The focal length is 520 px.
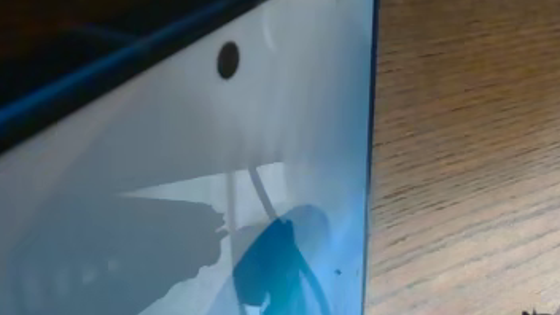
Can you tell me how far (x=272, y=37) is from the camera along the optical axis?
0.222 feet

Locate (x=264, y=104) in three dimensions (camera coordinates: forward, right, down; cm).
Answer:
(7.2, -0.2, -0.7)

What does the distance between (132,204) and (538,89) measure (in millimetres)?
96

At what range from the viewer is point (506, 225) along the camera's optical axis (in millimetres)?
140

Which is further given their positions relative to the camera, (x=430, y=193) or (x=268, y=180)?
(x=430, y=193)

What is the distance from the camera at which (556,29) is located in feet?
0.35

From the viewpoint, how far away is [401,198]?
0.369ft

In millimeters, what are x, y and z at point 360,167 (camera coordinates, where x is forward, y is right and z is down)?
(91, 14, 2)

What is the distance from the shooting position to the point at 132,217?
0.216 ft

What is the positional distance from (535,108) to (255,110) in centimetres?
8.2

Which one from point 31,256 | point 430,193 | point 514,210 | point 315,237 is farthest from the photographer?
point 514,210

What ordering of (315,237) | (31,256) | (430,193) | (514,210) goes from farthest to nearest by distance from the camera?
(514,210)
(430,193)
(315,237)
(31,256)

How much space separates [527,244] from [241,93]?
0.12 m

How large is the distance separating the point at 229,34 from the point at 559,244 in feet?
0.49

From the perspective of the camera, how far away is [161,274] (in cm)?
7.2

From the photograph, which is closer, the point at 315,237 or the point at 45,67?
the point at 45,67

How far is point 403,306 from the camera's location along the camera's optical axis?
0.14 metres

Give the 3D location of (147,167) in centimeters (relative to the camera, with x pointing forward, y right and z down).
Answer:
(6.5, -1.5, 0.1)

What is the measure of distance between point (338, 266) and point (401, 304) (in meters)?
0.05

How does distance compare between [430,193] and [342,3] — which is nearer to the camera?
[342,3]

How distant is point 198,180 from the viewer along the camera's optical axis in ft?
0.23

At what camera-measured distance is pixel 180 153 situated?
0.07 m

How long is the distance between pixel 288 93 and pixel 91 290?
0.04 metres
